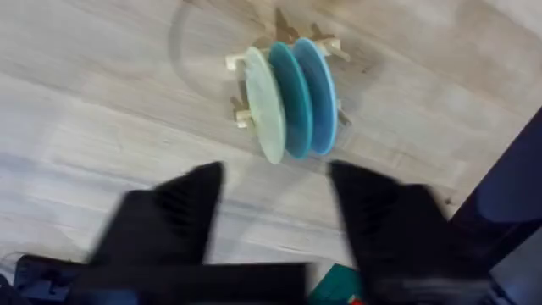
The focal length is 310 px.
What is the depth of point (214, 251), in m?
0.463
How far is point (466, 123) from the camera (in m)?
0.435
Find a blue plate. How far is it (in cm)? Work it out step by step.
Position in the image: (319, 88)
Edge pixels: (307, 39), (329, 150)
Size in pixels = √((329 − 307)² + (150 − 39)²) = 113 px
Physical size ≈ 10.3 cm
Depth = focal length × physical size ÷ size in pixels = 310 × 10.3 ÷ 113 = 28.3 cm
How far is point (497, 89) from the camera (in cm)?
41.8
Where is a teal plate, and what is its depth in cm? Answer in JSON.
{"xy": [292, 97], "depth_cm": 27.7}
